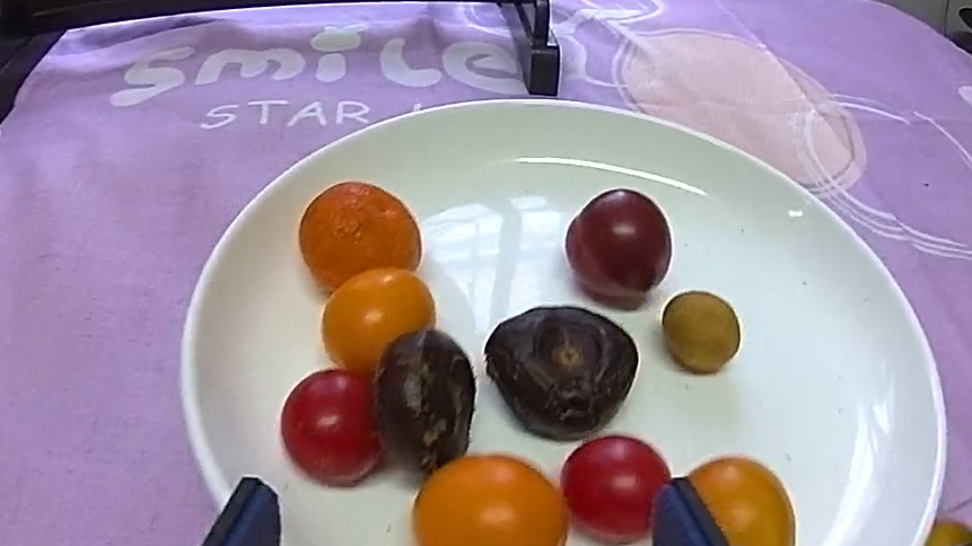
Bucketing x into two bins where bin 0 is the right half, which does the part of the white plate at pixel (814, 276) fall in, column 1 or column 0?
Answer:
column 0
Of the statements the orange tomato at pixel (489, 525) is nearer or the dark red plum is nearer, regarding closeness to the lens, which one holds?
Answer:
the orange tomato is nearer
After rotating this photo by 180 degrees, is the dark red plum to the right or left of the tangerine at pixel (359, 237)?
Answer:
left
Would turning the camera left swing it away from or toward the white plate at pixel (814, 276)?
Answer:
away from
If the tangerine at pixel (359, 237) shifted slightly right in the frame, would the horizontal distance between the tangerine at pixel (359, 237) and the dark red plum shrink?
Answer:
yes
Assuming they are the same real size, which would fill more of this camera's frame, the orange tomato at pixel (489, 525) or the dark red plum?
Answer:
the orange tomato
